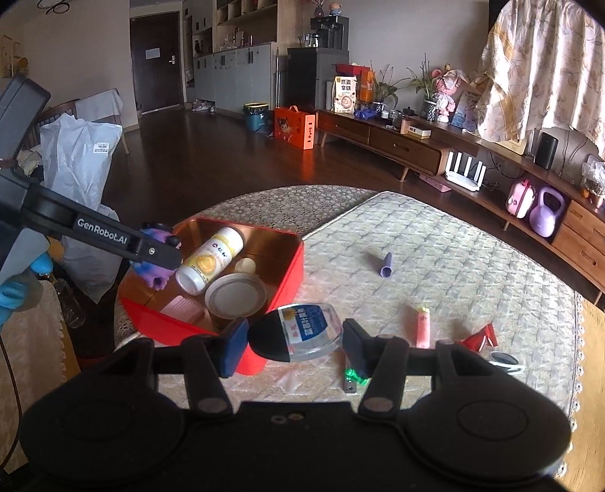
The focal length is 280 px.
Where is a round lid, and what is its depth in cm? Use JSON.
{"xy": [236, 295], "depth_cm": 33.6}
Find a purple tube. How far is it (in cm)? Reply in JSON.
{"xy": [387, 267], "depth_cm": 39.3}
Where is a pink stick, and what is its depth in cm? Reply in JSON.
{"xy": [422, 327], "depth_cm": 31.6}
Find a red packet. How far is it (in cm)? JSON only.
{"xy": [482, 336], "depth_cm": 29.1}
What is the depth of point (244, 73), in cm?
278.4
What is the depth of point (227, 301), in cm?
32.9
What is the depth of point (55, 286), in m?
0.597
